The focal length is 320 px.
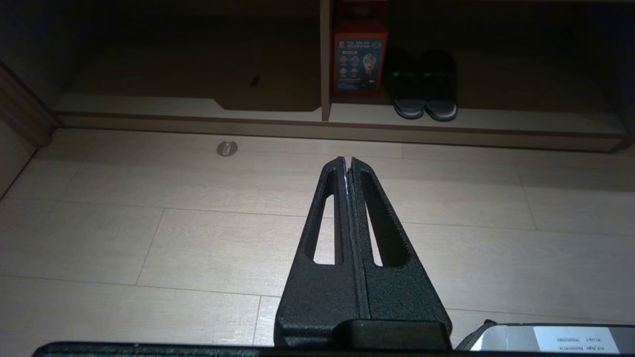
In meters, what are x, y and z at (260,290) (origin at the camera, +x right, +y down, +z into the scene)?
(-0.126, 0.237, 0.709)

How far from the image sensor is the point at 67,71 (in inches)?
38.28

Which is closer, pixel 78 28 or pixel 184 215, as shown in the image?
pixel 184 215

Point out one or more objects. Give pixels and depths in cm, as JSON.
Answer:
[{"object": "shoe shelf", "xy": [521, 126], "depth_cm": 85.2}]

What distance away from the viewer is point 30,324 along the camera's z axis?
2.257 feet

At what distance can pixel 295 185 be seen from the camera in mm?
860

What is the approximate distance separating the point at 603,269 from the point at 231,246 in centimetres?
85.8

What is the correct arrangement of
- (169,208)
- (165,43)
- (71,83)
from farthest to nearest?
1. (165,43)
2. (71,83)
3. (169,208)

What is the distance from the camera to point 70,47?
972mm

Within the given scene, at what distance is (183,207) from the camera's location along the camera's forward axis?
0.830 meters

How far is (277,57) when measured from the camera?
1.031m

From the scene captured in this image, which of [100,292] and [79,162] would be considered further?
[79,162]

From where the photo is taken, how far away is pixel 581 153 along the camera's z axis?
0.896m

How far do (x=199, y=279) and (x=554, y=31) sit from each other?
135.0cm

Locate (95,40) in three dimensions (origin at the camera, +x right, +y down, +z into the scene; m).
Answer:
(-0.744, -0.481, 1.064)

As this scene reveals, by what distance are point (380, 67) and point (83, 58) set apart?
944 mm

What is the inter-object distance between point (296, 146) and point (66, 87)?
73.8 cm

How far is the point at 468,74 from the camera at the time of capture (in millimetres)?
969
